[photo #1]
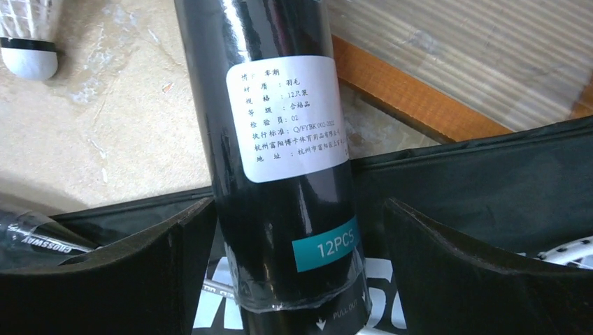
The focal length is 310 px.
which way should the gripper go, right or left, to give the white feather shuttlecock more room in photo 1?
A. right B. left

A. right

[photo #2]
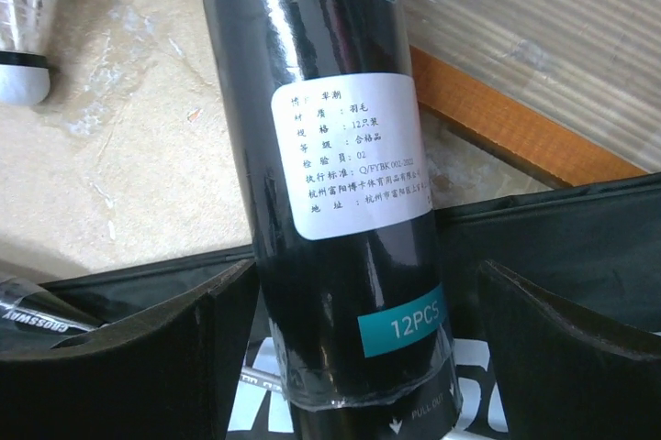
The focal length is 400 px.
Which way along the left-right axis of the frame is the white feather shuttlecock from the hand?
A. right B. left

B. left

